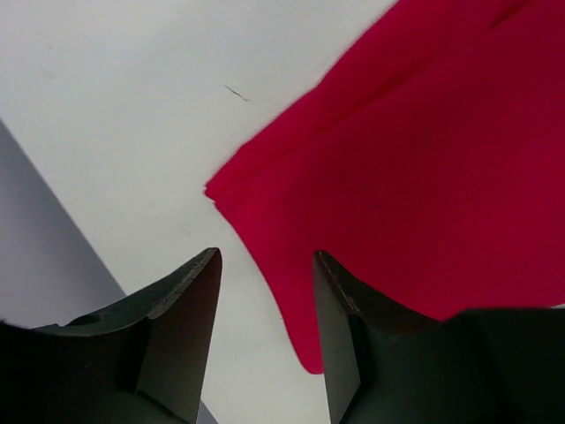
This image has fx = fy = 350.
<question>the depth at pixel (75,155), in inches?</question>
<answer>about 10.5 in</answer>
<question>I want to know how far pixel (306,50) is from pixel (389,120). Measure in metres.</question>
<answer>about 0.058 m</answer>
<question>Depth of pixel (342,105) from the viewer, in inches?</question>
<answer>about 7.3 in</answer>
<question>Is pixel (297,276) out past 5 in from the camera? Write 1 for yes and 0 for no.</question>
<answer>1</answer>
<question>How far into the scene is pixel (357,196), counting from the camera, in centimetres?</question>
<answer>about 20.0 cm</answer>
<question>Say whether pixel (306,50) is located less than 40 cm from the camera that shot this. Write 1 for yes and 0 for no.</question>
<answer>1</answer>
